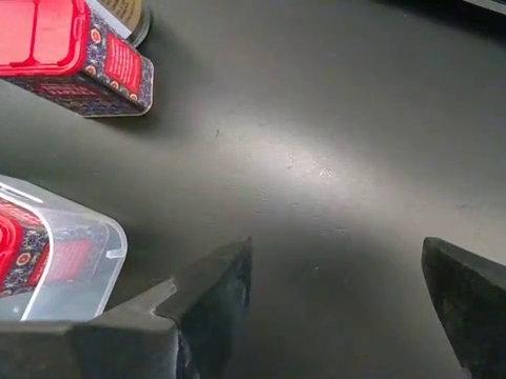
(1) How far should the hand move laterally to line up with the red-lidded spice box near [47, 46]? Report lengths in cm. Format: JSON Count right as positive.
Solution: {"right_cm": -15.5}
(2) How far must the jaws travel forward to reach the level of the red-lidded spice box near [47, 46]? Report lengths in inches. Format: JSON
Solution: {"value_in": 4.4}
